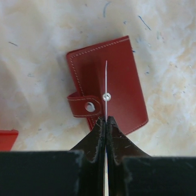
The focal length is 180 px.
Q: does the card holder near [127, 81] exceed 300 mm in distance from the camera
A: No
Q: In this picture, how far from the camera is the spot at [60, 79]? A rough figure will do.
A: About 185 mm
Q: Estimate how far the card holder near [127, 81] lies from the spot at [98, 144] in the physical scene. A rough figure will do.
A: About 119 mm
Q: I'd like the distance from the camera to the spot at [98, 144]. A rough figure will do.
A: About 87 mm
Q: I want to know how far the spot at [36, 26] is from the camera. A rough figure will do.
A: About 169 mm
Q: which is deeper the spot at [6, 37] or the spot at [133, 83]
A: The spot at [133, 83]
